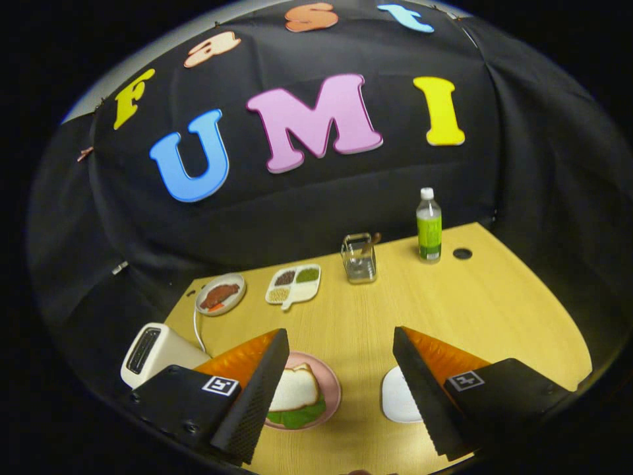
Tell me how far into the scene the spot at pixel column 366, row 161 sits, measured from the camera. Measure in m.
The range from the camera to the spot at pixel column 366, row 161 is 0.614 meters.
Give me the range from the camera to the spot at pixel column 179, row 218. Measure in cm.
The spot at pixel column 179, row 218 has a depth from the camera of 74.5 centimeters.
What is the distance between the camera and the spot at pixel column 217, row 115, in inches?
The spot at pixel column 217, row 115 appears at a camera distance of 21.5 inches.
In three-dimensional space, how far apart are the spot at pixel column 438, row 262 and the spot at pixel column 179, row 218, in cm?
The straight-line distance between the spot at pixel column 438, row 262 and the spot at pixel column 179, row 218 is 93.0 centimeters.
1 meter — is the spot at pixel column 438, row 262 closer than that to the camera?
Yep
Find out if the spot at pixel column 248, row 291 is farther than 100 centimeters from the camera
Nope
